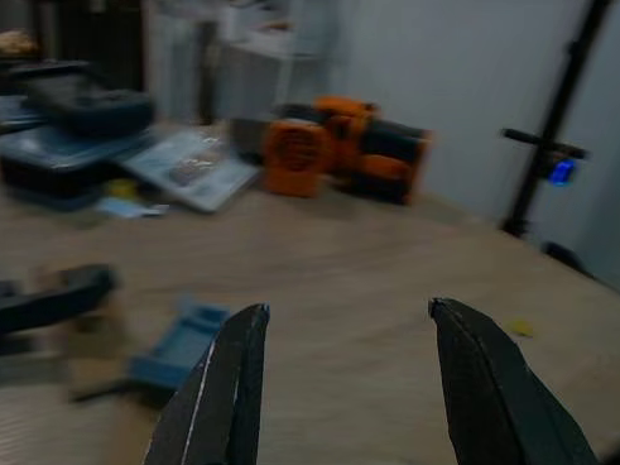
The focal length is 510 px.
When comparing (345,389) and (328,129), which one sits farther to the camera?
(328,129)

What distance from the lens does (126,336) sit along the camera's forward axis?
0.322 m

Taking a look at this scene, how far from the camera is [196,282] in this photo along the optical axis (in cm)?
39.1

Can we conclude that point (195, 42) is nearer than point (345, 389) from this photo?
No

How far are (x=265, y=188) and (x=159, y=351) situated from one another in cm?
30.0

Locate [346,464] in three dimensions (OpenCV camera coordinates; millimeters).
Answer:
(19, 120, 263)

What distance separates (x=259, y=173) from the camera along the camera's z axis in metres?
0.597

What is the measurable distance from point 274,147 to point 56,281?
0.270 metres

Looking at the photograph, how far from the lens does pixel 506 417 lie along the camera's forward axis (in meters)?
0.073

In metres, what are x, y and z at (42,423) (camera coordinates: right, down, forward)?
(-0.137, 0.098, 0.260)

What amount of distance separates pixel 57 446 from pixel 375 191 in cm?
42.3

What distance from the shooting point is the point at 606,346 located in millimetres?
396

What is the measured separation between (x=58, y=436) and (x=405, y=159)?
42.5 centimetres

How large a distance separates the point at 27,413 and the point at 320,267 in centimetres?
24.4

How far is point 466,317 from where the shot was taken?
9.6cm

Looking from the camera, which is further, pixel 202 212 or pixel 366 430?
pixel 202 212

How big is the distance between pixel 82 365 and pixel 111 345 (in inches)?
0.87

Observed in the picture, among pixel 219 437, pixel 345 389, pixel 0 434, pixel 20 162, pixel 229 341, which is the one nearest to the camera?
pixel 219 437

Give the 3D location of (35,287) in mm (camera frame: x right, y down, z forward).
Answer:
(-193, 39, 360)

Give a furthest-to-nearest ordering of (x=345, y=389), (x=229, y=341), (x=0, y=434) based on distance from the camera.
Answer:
1. (x=345, y=389)
2. (x=0, y=434)
3. (x=229, y=341)

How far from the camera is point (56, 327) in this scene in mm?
322

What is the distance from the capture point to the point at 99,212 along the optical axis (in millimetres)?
474

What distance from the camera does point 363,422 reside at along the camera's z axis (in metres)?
0.289
